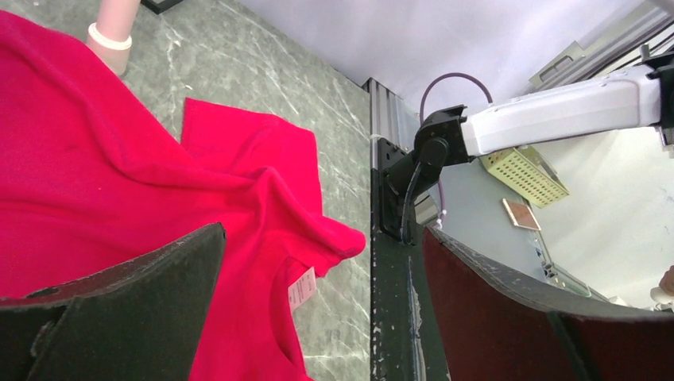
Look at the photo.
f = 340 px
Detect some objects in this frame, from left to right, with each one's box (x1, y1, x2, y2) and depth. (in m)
- red cloth: [0, 12, 365, 380], 0.275 m
- yellow plastic basket: [480, 146, 569, 208], 0.867 m

